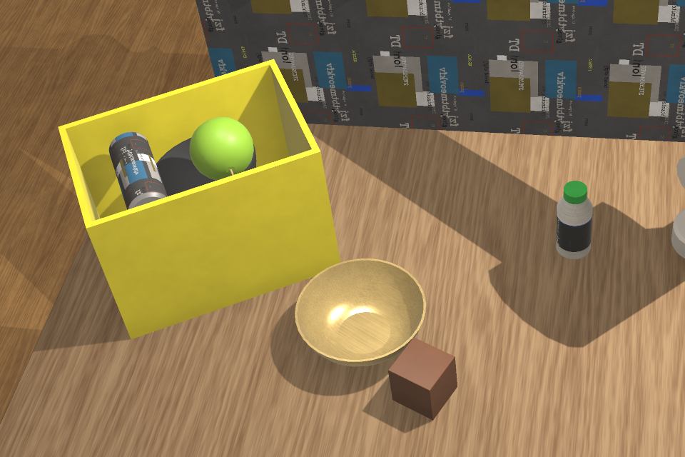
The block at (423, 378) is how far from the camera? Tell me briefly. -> 1.42 metres from the camera.
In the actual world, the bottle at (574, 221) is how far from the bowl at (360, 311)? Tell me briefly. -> 0.30 metres or so.
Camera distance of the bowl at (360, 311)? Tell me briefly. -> Close to 1.58 metres.
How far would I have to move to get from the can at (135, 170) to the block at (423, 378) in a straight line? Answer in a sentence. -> That's roughly 0.45 metres.
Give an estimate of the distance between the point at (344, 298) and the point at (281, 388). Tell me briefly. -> Estimated: 0.15 metres.
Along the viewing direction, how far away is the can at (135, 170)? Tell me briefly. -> 1.52 metres, roughly.
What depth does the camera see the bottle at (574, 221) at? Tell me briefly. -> Estimated at 1.55 metres.
